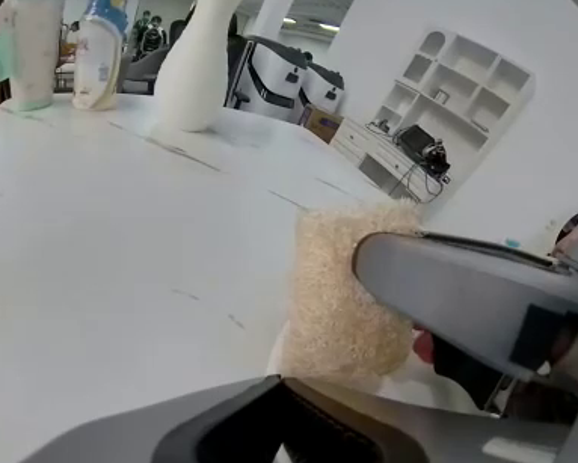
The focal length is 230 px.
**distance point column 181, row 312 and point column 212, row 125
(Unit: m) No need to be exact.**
0.34 m

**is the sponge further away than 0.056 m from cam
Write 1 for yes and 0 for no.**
1

